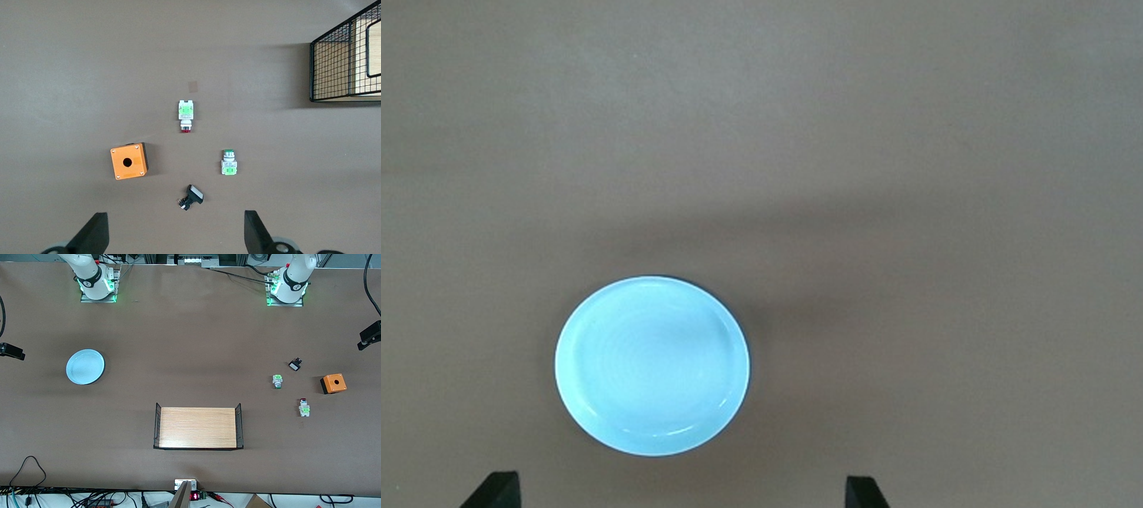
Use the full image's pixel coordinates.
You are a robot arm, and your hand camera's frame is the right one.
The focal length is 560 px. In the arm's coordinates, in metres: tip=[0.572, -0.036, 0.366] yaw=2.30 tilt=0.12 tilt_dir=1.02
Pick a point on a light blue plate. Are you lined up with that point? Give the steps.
Light blue plate: pixel (652, 366)
Where the gripper would land: (696, 261)
Error right in the picture ~ -0.046 m
Error up in the picture ~ -0.101 m
Picture right, in the arm's axes = (cos(yaw), sin(yaw)) = (cos(2.30), sin(2.30)) = (-0.666, 0.746)
Picture up, in the arm's axes = (-sin(yaw), cos(yaw)) = (-0.746, -0.666)
Move = error right * picture right + error up * picture up = -0.046 * (-0.666, 0.746) + (-0.101) * (-0.746, -0.666) = (0.106, 0.033) m
Target = tip + move = (0.572, -0.036) + (0.106, 0.033) = (0.678, -0.003) m
Distance to move = sqrt(0.106**2 + 0.033**2) = 0.111 m
Lined up (within 0.02 m)? 0.111 >= 0.02, so no
